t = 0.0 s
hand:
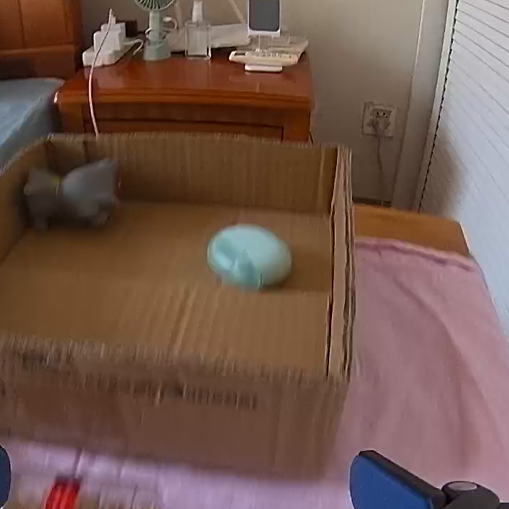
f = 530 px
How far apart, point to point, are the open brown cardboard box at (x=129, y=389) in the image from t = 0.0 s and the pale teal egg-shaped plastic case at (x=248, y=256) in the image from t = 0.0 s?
14.5 centimetres
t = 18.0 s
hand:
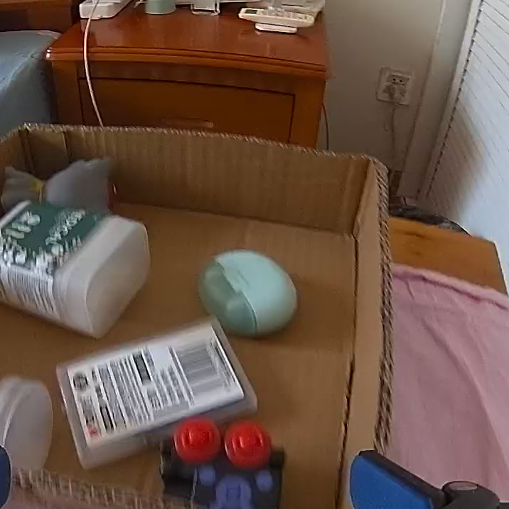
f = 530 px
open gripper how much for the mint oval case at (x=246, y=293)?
5.7 centimetres
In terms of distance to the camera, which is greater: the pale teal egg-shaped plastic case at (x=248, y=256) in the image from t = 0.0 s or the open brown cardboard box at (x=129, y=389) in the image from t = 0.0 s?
the pale teal egg-shaped plastic case
